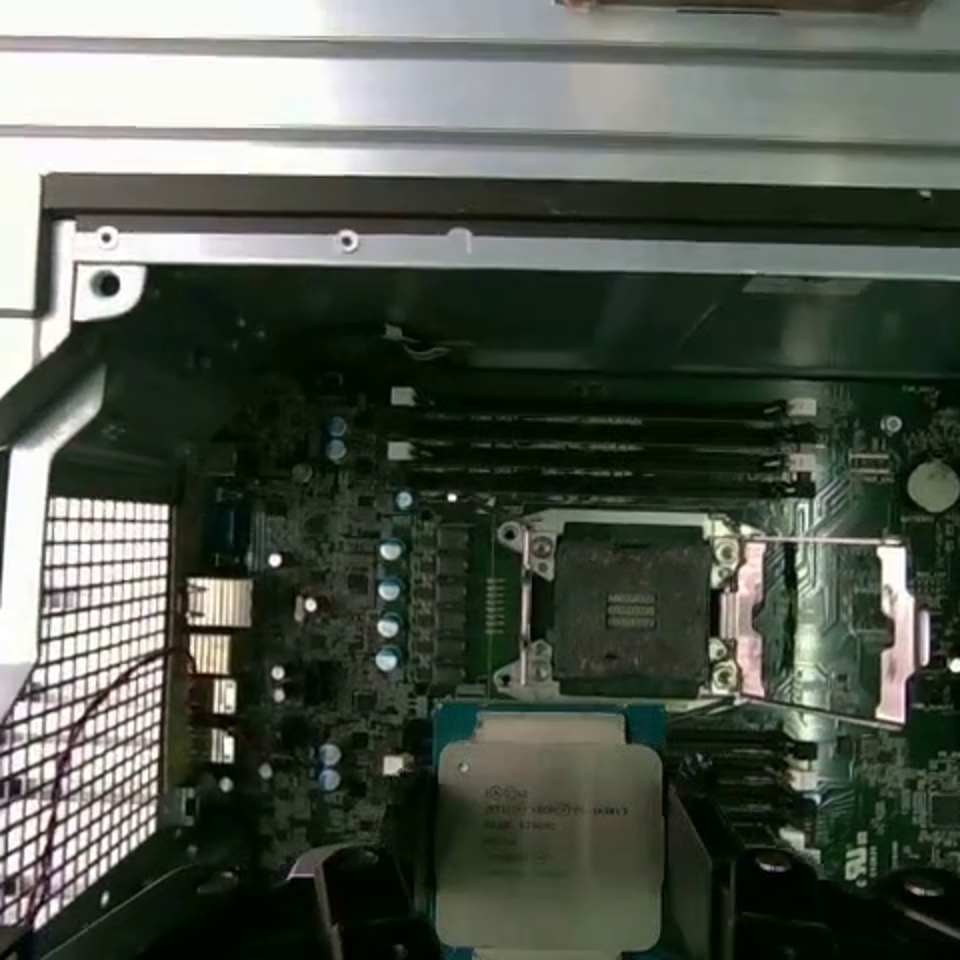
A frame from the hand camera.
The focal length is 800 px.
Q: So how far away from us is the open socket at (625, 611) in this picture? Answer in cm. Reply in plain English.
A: Along the camera's viewing axis, the open socket at (625, 611) is 30.2 centimeters out.
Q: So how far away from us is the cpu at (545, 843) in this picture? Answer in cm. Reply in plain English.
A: Along the camera's viewing axis, the cpu at (545, 843) is 14.9 centimeters out.
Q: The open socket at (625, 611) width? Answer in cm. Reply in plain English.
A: To fit around the open socket at (625, 611), the fingers should spread 7.1 centimeters.
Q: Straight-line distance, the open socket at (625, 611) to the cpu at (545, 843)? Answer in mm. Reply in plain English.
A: A string stretched from the open socket at (625, 611) to the cpu at (545, 843) would measure 160 millimeters.
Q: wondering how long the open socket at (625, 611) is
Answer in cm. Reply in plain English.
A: End to end, the open socket at (625, 611) spans about 13.6 centimeters.
